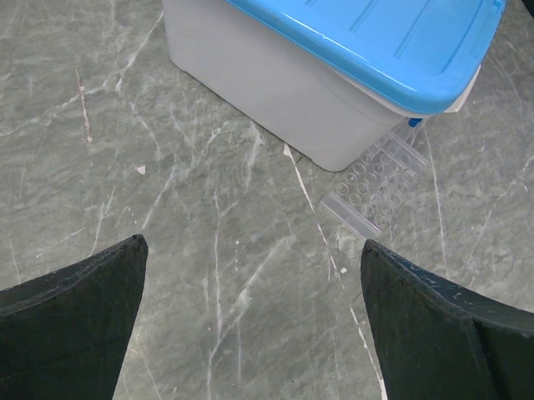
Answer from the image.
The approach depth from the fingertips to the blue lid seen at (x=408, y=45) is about 21.4 cm.
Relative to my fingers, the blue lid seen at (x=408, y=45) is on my right.
